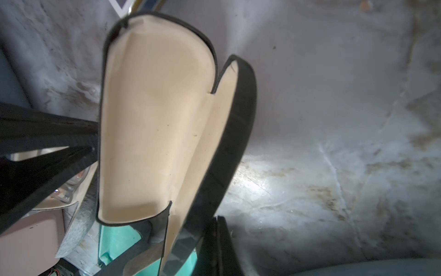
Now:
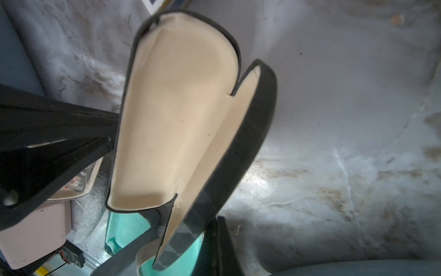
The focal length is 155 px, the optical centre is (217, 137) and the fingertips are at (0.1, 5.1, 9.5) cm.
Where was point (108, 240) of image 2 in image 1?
[101, 255]
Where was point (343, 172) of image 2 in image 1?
[330, 168]
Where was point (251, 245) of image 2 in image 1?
[245, 252]
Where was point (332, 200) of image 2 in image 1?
[322, 199]
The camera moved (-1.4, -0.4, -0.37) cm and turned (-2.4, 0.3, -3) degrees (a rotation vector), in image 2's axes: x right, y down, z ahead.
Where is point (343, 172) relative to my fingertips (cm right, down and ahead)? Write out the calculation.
In image 1: (330, 168)
Lens distortion: small
Corrected for the turn = (330, 168) rotated by (2.4, -0.3, 3) degrees = (326, 167)
Shift in x = 326 - 343 = -17 px
Pixels from centre = 326 - 217 = 109 px
Depth = (focal length * move right - pixels from centre * move ahead) / shift = (155 * (-1.4) - 109 * (-0.37)) / (-17) = (-217 - (-40.33)) / (-17) = -176.67 / (-17) = 10.4 cm
Right of the camera ~ 8.5 cm
Down from the camera ~ 2.2 cm
From the fingertips = (right, down, depth) - fingertips = (8.5, 2.2, 10.4) - (0.1, 5.1, 9.5) = (8.4, -2.9, 0.9) cm
Would closing now pinch that exact spot? no
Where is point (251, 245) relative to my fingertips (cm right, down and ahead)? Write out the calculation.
In image 1: (245, 252)
Lens distortion: small
Corrected for the turn = (245, 252) rotated by (2.4, -0.3, 3) degrees = (238, 243)
Shift in x = 238 - 251 = -13 px
Pixels from centre = 238 - 217 = 21 px
Depth = (focal length * move right - pixels from centre * move ahead) / shift = (155 * (-1.4) - 21 * (-0.37)) / (-13) = (-217 - (-7.77)) / (-13) = -209.23 / (-13) = 16.1 cm
Right of the camera ~ 3.5 cm
Down from the camera ~ 10.4 cm
From the fingertips = (right, down, depth) - fingertips = (3.5, 10.4, 16.1) - (0.1, 5.1, 9.5) = (3.4, 5.3, 6.6) cm
Would closing now pinch that exact spot? no
